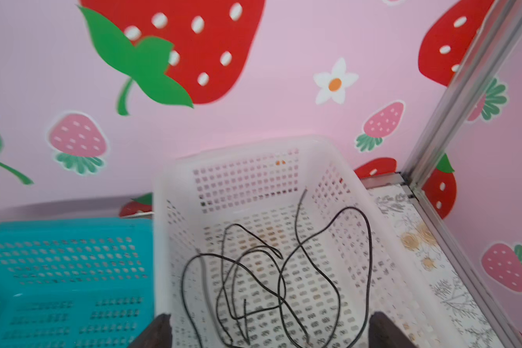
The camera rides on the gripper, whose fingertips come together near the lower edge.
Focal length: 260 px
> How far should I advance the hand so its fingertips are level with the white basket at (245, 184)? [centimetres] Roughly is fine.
31 cm
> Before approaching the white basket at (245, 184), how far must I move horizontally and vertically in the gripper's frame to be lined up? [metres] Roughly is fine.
0.04 m left, 0.10 m down
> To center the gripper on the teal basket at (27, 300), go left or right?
left
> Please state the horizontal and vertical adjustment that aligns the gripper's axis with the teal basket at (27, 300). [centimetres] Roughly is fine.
32 cm left, 20 cm down
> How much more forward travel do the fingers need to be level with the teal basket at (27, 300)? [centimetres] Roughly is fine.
19 cm
